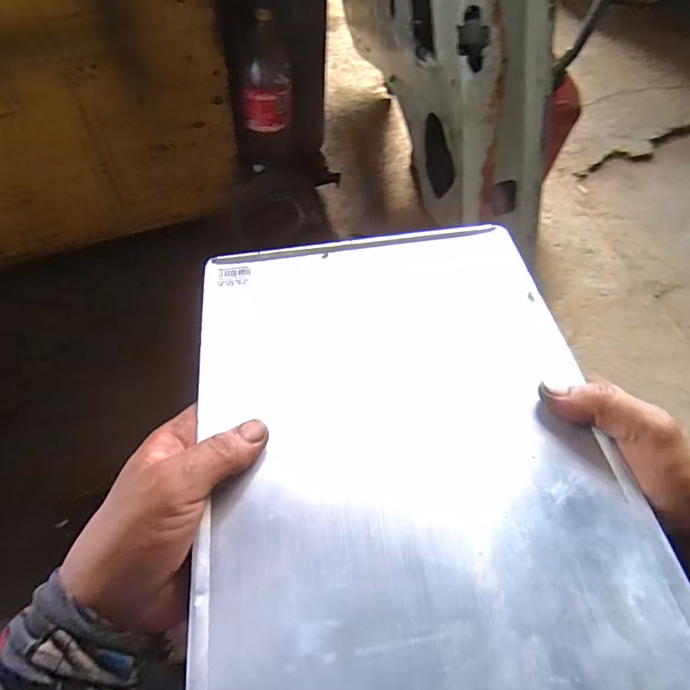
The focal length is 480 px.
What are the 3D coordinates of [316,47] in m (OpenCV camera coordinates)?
(-0.055, -0.571, 0.925)

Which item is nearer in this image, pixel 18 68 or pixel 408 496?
pixel 408 496

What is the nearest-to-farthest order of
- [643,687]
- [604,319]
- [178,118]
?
[643,687] < [178,118] < [604,319]

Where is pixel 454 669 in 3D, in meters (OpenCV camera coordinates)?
(0.047, 0.141, 0.211)

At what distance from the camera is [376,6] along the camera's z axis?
104.5cm

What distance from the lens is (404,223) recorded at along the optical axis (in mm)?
1131

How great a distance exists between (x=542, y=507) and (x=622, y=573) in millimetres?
44

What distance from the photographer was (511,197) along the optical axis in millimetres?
751

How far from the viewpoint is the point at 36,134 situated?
0.744 meters

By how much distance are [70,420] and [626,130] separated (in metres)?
1.818

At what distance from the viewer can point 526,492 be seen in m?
0.260

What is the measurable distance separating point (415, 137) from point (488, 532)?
0.951 m

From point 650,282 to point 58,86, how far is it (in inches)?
50.21

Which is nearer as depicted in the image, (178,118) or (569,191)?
(178,118)

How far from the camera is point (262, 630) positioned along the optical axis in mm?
218

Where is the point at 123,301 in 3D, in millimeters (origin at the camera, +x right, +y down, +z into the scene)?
(-472, -92, 1010)

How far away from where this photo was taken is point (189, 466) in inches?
9.12

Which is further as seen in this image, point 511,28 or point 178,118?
point 178,118

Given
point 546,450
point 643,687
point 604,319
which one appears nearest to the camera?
point 643,687

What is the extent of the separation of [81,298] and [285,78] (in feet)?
1.969

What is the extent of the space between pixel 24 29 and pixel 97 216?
0.330 m

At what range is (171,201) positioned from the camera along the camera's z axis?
0.937 meters

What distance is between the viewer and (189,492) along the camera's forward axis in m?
0.228
